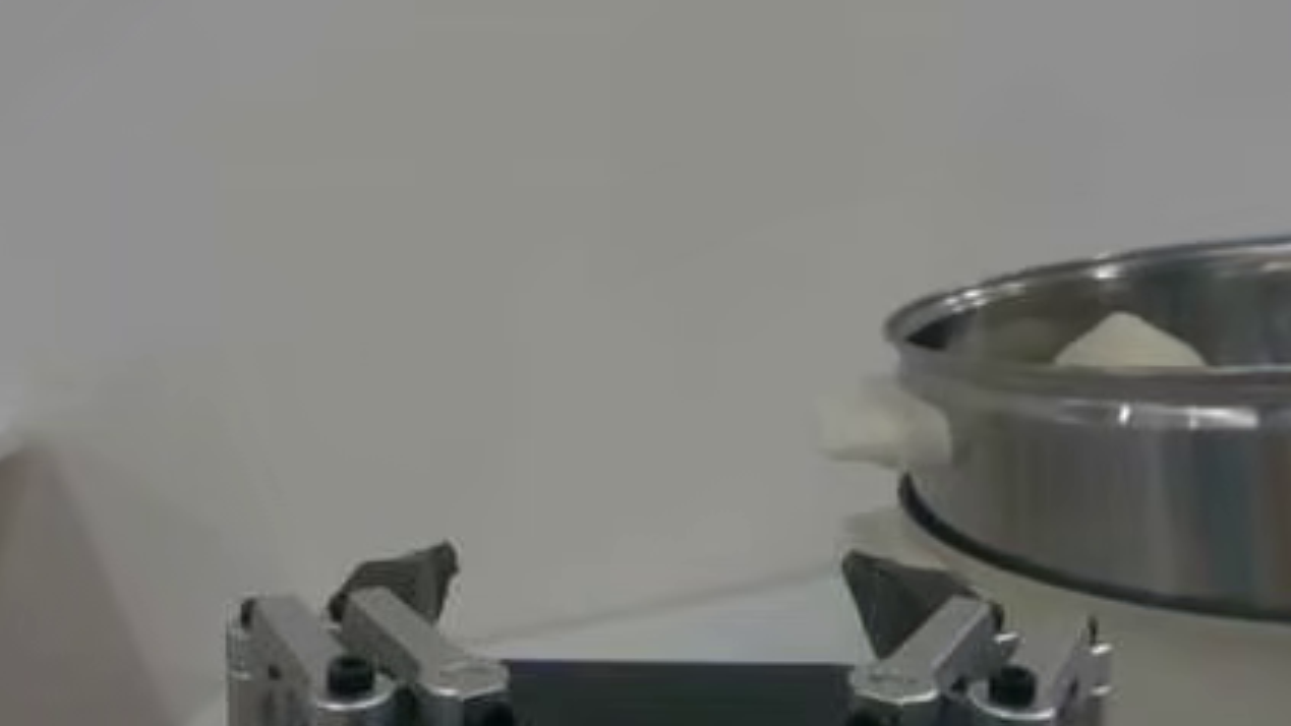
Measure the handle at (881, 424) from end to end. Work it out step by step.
Real size ≈ 5.0 cm
Endpoints: (819, 424), (947, 424)
Apparent size = 947 − 819 = 128 px
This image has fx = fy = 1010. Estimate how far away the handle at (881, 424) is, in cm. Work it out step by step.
Distance = focal length × real size ÷ apparent size = 1010 × 5.0 ÷ 128 = 39.5 cm
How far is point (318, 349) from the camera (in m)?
0.66
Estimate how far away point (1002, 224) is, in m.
0.68
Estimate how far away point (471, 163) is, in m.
0.65
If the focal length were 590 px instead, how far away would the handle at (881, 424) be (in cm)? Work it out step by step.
Distance = focal length × real size ÷ apparent size = 590 × 5.0 ÷ 128 = 23.0 cm
